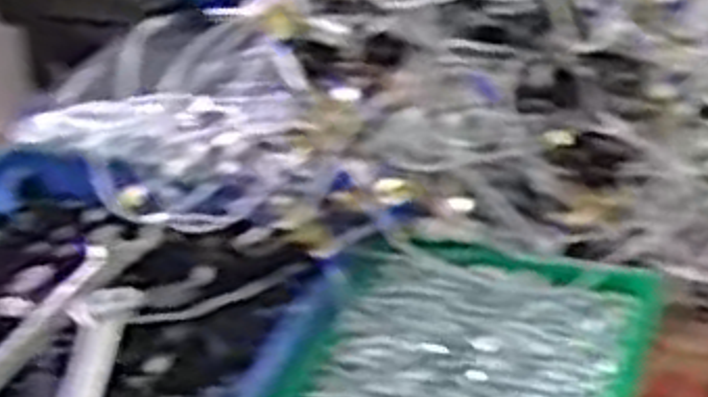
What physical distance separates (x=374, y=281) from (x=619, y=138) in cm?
18.4

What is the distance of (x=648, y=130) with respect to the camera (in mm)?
863

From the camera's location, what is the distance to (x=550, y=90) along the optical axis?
2.821ft

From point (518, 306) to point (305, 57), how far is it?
9.90 inches

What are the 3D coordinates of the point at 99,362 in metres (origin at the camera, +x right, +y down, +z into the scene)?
(-0.137, 0.088, 0.738)

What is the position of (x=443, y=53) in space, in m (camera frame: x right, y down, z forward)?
(0.058, -0.094, 0.889)

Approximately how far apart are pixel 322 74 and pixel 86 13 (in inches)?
53.54

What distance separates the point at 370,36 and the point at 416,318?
0.243 m

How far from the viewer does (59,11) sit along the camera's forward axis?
7.404 ft

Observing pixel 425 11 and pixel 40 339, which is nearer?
pixel 40 339

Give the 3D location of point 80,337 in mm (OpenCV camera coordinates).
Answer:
(-150, 76, 753)

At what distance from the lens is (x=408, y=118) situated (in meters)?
0.854

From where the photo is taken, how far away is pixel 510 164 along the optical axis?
833 mm

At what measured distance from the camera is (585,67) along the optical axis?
2.850 feet

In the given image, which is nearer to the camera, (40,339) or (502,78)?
(40,339)

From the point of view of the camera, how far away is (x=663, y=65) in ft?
2.789

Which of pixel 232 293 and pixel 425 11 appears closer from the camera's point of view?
pixel 232 293

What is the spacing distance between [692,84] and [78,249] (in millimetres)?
402

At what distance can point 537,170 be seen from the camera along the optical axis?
836 mm

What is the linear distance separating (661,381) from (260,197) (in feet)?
0.895

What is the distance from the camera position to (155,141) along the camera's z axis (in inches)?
38.55
